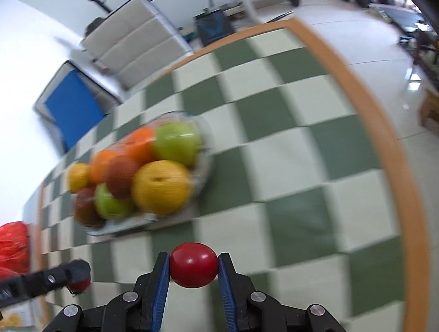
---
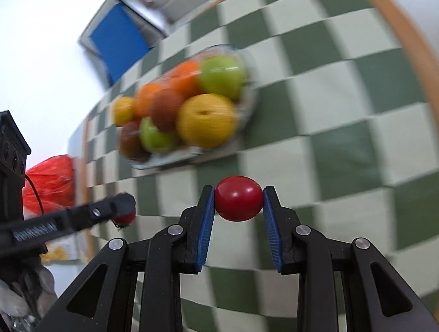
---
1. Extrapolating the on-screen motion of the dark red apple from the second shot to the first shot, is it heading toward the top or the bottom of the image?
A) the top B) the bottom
B
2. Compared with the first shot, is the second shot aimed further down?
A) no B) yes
B
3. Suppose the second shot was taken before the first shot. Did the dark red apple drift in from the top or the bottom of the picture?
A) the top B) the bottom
A
